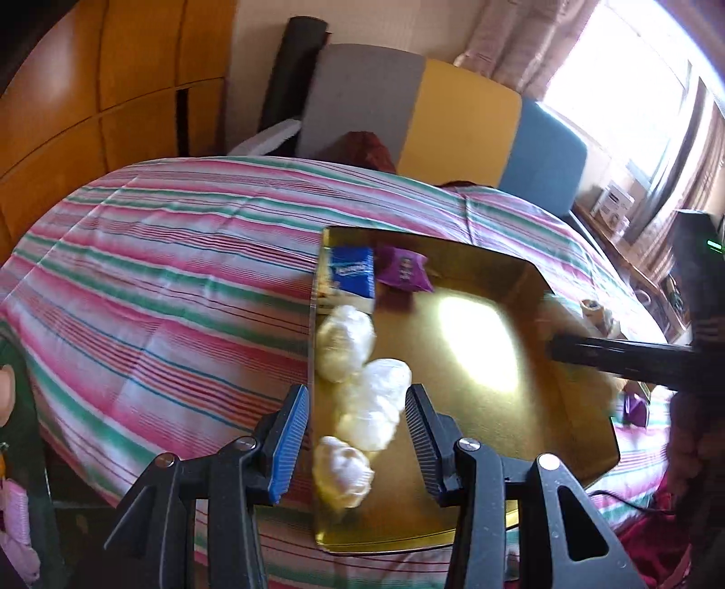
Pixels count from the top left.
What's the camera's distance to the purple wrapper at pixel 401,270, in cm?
The purple wrapper at pixel 401,270 has a depth from the camera of 26.1 centimetres.
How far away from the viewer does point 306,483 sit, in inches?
Point 306,483 is at a depth of 6.4 inches.
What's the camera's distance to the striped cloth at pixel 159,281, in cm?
The camera sees the striped cloth at pixel 159,281 at a depth of 24.8 centimetres.
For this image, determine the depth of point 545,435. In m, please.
From where the picture was taken, point 545,435 is about 0.210 metres away.
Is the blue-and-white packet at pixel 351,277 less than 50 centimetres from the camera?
Yes
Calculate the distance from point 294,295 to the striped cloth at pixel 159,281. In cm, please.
The vector from point 294,295 to the striped cloth at pixel 159,281 has a length of 15.7 centimetres.
